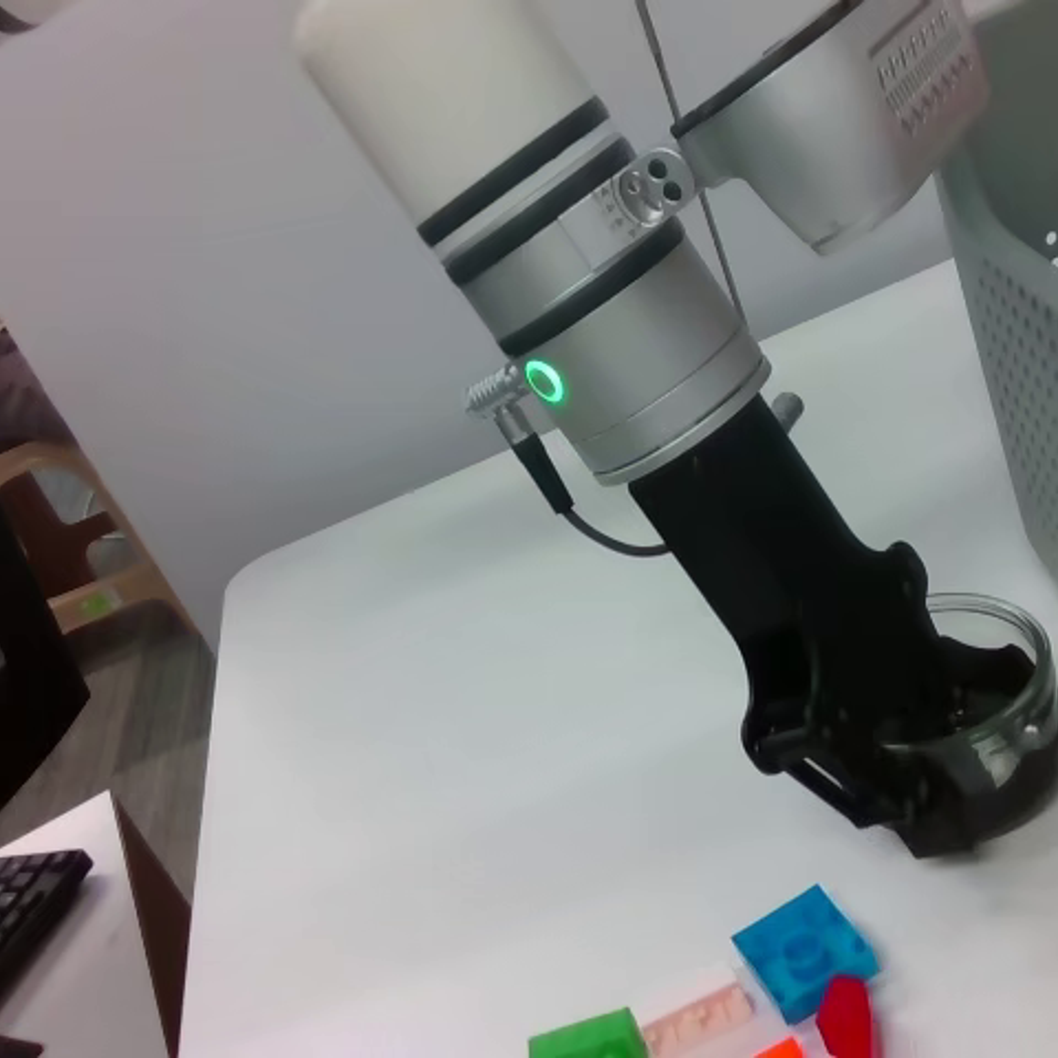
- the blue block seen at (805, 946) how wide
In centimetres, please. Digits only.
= 3.1
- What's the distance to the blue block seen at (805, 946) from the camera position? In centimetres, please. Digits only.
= 38.9
